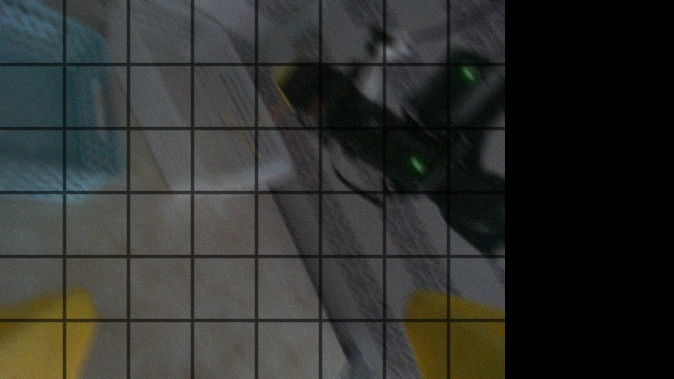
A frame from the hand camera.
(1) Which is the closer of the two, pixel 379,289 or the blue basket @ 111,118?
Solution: Comparing how far pixel 379,289 and the blue basket @ 111,118 are from the camera, the nearer is the blue basket @ 111,118.
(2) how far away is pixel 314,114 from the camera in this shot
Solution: Pixel 314,114 is at a depth of 307 mm.
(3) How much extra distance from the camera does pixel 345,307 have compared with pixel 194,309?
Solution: Compared with pixel 194,309, pixel 345,307 is farther from the lens by 292 mm.
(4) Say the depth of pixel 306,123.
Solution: From where the picture was taken, pixel 306,123 is about 335 mm away.
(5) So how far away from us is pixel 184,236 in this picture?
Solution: Looking through the camera, pixel 184,236 is about 459 mm away.
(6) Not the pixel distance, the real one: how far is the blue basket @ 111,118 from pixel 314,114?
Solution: distance from the blue basket @ 111,118 to pixel 314,114 is roughly 221 mm
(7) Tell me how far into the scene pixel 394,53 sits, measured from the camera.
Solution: Relative to the camera, pixel 394,53 sits at a depth of 317 mm.
